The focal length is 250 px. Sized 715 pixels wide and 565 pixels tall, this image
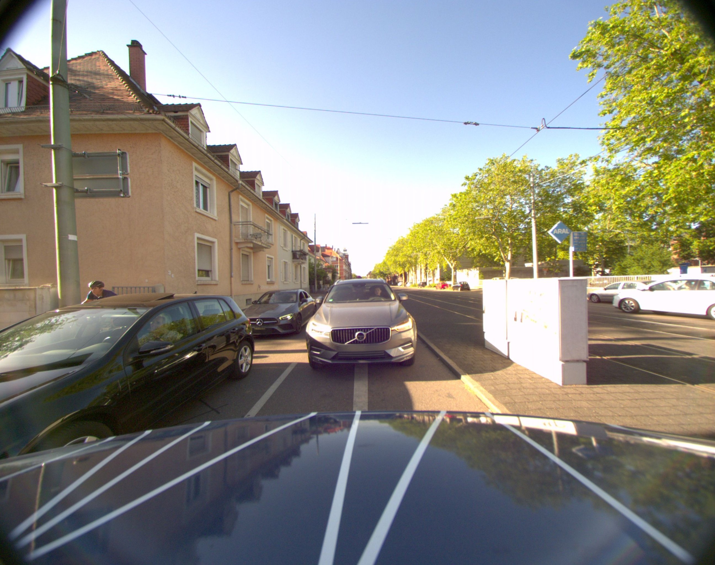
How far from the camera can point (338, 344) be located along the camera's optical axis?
3829 millimetres

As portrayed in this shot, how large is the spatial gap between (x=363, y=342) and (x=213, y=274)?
1147 cm

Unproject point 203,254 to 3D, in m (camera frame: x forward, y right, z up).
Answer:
(12.01, -7.41, 1.46)

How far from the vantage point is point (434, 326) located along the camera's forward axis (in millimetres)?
8636

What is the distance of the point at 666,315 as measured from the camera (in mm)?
8948

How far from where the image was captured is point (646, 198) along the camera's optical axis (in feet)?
44.4

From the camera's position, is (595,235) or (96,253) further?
(595,235)

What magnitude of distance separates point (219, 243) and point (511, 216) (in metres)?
30.0

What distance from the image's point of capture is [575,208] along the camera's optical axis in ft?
79.5

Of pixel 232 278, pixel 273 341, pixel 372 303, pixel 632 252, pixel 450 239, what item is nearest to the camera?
pixel 372 303

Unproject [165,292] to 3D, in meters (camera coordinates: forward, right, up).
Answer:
(9.34, -7.19, -0.27)

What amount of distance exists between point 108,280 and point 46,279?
7.77ft

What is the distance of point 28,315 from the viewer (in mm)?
5764

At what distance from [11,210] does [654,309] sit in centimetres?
2379

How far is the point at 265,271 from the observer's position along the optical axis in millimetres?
19114

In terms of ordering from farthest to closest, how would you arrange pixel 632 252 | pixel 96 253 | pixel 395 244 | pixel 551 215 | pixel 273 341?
1. pixel 395 244
2. pixel 551 215
3. pixel 632 252
4. pixel 96 253
5. pixel 273 341

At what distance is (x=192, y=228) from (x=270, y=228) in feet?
33.0

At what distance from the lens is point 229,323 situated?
4179mm

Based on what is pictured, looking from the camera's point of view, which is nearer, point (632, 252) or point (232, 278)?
point (232, 278)

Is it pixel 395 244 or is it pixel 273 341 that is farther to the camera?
pixel 395 244

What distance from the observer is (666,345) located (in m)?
5.54

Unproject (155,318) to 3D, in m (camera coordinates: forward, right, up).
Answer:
(2.91, -2.35, -0.39)

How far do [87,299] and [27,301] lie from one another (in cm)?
162
